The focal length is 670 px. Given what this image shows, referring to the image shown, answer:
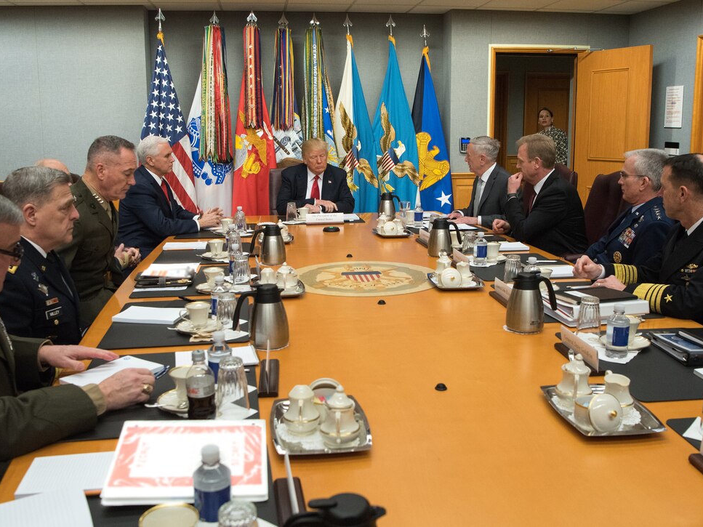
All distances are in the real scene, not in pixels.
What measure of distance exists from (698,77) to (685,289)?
4.63 metres

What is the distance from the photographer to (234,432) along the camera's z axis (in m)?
1.37

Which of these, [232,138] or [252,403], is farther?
[232,138]

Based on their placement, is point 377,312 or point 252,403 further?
point 377,312

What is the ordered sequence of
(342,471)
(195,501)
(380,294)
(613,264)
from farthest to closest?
(613,264) → (380,294) → (342,471) → (195,501)

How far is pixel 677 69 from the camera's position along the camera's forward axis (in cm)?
651

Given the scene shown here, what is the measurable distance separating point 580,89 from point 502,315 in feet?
18.5

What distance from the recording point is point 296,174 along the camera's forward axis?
218 inches

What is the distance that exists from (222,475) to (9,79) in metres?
6.54

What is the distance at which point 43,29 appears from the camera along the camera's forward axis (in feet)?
20.9

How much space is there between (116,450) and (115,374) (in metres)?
0.34

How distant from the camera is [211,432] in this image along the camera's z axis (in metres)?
1.36

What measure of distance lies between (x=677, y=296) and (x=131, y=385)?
1860 mm

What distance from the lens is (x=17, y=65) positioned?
6.40m

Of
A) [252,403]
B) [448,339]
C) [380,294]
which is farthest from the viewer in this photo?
[380,294]

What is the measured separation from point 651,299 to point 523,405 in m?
1.09

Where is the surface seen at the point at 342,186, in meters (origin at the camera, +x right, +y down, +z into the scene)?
(-0.07, -0.65, 5.63)

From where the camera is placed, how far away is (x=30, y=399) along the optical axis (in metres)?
1.45

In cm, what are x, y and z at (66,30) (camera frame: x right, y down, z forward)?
(-272, -223, 638)

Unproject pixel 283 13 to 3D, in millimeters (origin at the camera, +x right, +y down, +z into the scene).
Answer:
(-672, -2457, 6592)

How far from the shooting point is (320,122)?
6.75 metres

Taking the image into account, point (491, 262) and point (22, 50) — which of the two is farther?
point (22, 50)

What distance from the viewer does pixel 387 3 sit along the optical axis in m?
6.41
